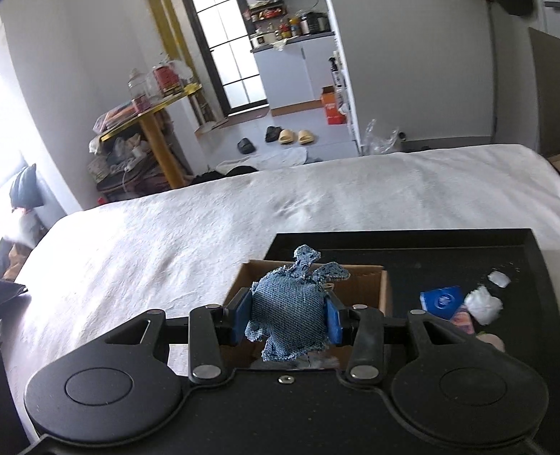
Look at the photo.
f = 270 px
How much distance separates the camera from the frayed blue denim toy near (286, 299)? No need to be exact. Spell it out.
five inches
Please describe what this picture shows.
A black two-fingered gripper holds a bundle of blue fabric above an open box on a table covered with a white cloth, with a room containing a side table and footwear on the floor in the background.
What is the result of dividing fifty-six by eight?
Seven
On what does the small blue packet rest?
On a black surface
